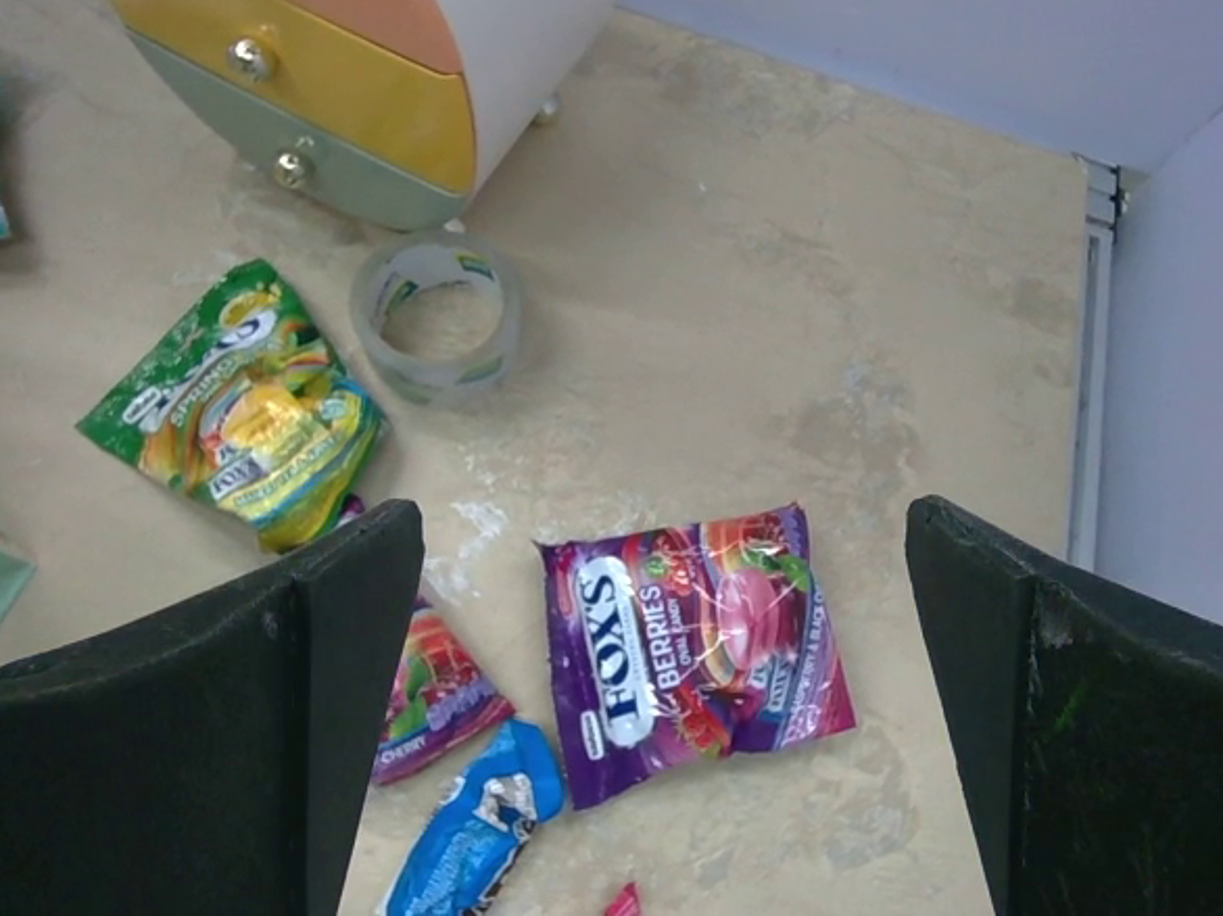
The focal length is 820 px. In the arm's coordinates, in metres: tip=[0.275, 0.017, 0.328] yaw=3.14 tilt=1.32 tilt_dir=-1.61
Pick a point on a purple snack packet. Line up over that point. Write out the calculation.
Purple snack packet: pixel (689, 633)
Going straight down, the gripper lands at: (592, 694)
Offset right in the image ≈ 0.047 m
Offset up in the image ≈ 0.028 m
Image right, in the arm's axes = (cos(yaw), sin(yaw)) = (cos(3.14), sin(3.14)) = (-1.000, 0.002)
Image up, in the arm's axes = (-sin(yaw), cos(yaw)) = (-0.002, -1.000)
Move = offset right · image right + offset up · image up = 0.047 · (-1.000, 0.002) + 0.028 · (-0.002, -1.000) = (-0.047, -0.028) m
New position = tip + move = (0.275, 0.017) + (-0.047, -0.028) = (0.228, -0.011) m
Length of the move = √((-0.047)² + (-0.028)²) = 0.055 m
Lined up before moving (within 0.02 m)? 0.055 ≥ 0.02, so no
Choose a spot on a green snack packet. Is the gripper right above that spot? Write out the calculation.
Green snack packet: pixel (241, 414)
Going straight down, the gripper lands at: (592, 694)
Offset right in the image ≈ -0.186 m
Offset up in the image ≈ 0.131 m
Image right, in the arm's axes = (cos(yaw), sin(yaw)) = (cos(3.14), sin(3.14)) = (-1.000, 0.002)
Image up, in the arm's axes = (-sin(yaw), cos(yaw)) = (-0.002, -1.000)
Move = offset right · image right + offset up · image up = -0.186 · (-1.000, 0.002) + 0.131 · (-0.002, -1.000) = (0.186, -0.131) m
New position = tip + move = (0.275, 0.017) + (0.186, -0.131) = (0.461, -0.114) m
Length of the move = √(0.186² + (-0.131)²) = 0.228 m
Lined up (within 0.02 m)? 0.228 ≥ 0.02, so no
